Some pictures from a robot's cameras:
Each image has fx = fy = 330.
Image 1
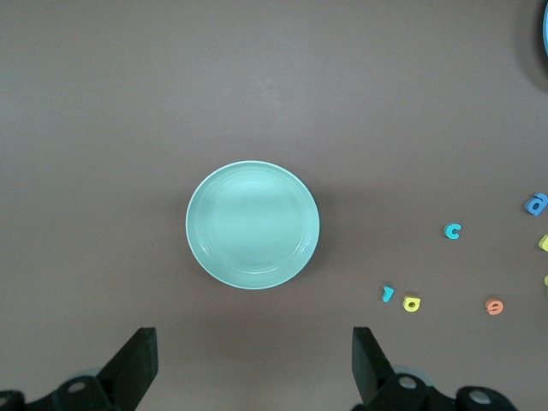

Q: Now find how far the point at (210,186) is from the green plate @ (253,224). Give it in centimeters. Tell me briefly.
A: Roughly 8.7 cm.
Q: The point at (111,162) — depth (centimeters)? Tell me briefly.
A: That's 49.2 cm.
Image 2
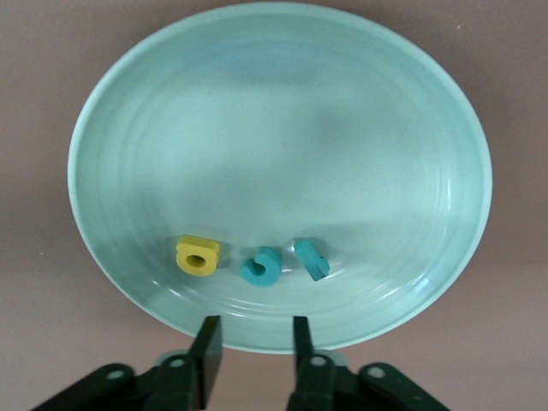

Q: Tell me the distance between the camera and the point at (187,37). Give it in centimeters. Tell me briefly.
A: The camera is 12.1 cm from the point at (187,37).
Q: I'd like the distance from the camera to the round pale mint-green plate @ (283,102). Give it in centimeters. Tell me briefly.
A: It's 14.8 cm away.
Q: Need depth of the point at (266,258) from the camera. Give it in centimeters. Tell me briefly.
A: About 19.0 cm from the camera.
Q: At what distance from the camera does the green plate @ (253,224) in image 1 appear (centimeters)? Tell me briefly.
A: Its depth is about 51.2 cm.
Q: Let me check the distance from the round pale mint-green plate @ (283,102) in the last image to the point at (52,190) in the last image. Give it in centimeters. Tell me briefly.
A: About 13.6 cm apart.
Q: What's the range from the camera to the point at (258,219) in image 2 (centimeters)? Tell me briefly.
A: The depth is 18.5 cm.
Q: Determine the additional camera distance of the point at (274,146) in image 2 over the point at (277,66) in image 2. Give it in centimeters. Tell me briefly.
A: Around 2.2 cm deeper.
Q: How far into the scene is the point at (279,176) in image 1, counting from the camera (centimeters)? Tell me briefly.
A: The point at (279,176) in image 1 sits about 49.1 cm away.
